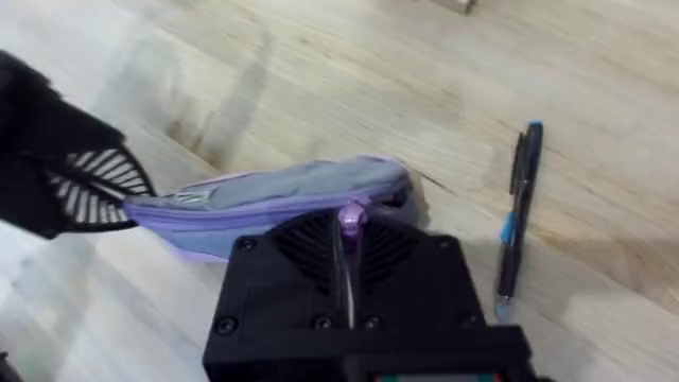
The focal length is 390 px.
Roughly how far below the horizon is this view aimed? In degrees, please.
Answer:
70
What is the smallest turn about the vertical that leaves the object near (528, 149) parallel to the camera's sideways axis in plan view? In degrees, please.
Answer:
77
